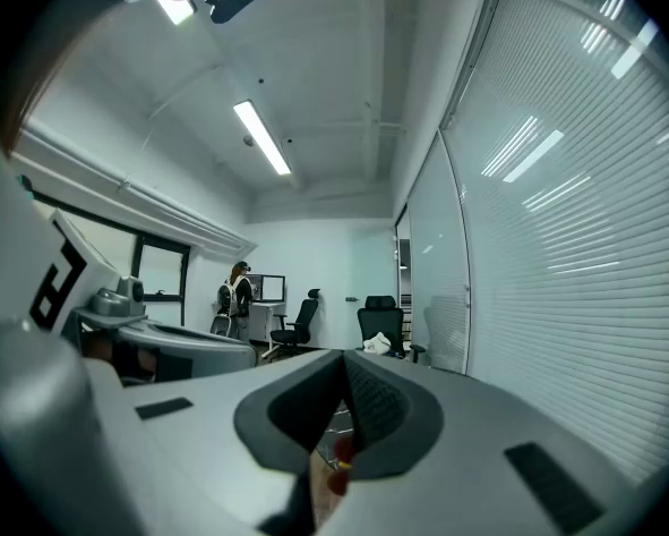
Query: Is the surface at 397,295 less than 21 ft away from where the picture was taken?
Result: Yes
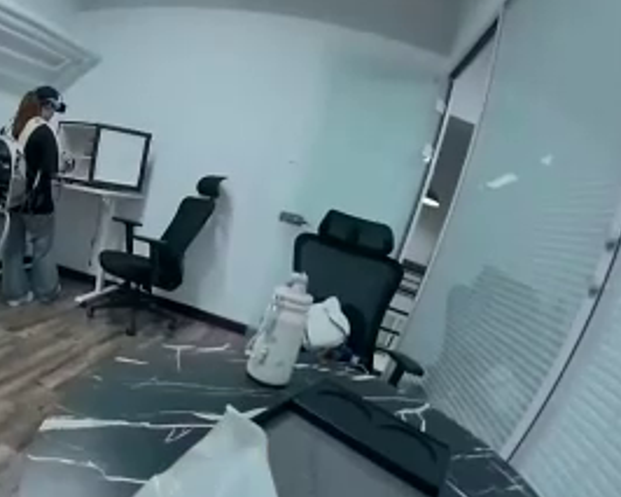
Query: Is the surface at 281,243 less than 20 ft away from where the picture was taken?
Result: Yes
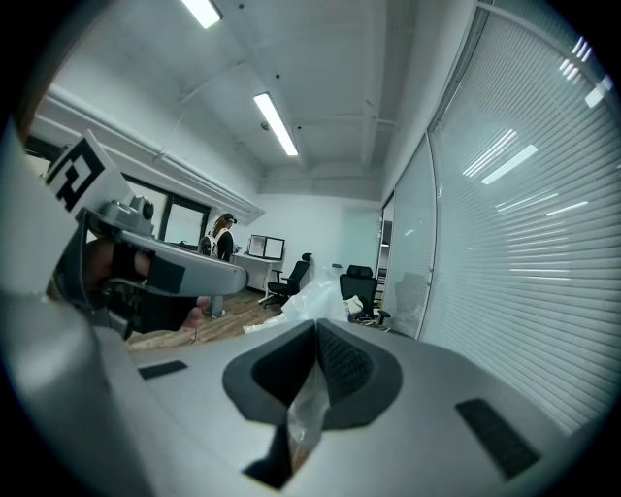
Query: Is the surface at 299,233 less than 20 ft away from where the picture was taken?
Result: Yes
